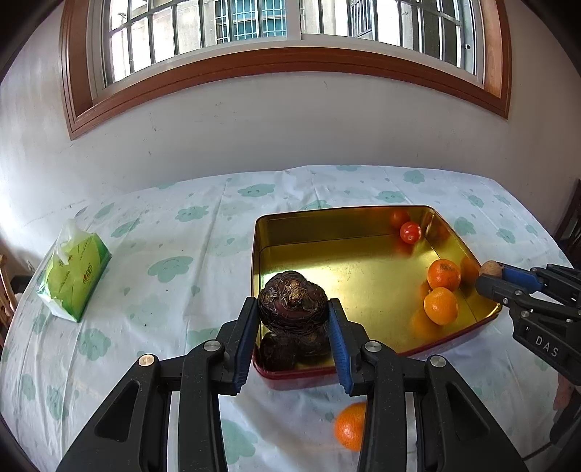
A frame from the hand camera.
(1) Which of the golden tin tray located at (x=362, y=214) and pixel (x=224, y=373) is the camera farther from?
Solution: The golden tin tray located at (x=362, y=214).
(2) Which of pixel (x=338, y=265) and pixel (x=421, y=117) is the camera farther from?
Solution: Pixel (x=421, y=117).
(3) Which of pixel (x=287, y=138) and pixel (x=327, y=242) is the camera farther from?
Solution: Pixel (x=287, y=138).
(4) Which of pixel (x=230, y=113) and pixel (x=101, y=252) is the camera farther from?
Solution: Pixel (x=230, y=113).
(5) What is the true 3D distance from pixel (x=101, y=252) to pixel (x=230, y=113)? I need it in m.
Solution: 0.434 m.
